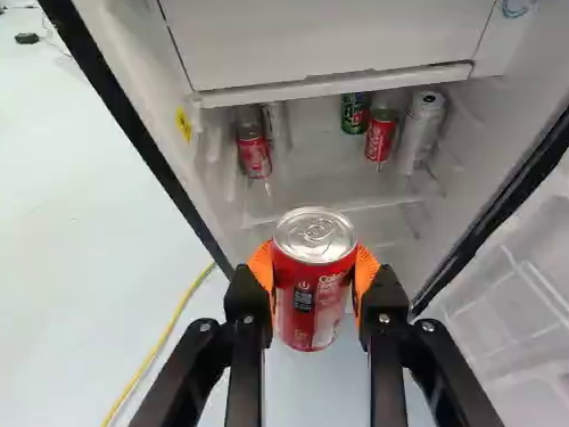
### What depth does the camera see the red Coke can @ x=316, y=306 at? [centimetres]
I'd estimate 13.7 centimetres.

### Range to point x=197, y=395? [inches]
Roughly 4.6 inches.

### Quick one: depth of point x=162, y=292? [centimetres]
I'd estimate 86.6 centimetres.

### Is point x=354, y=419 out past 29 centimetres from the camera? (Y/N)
Y

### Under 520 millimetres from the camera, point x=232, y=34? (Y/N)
Y

